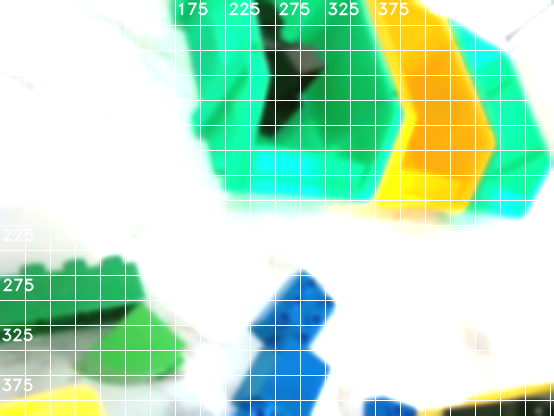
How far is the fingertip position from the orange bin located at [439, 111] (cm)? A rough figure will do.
38
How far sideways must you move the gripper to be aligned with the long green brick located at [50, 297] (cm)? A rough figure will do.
11 to the left
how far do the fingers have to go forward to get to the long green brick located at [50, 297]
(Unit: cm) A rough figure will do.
8
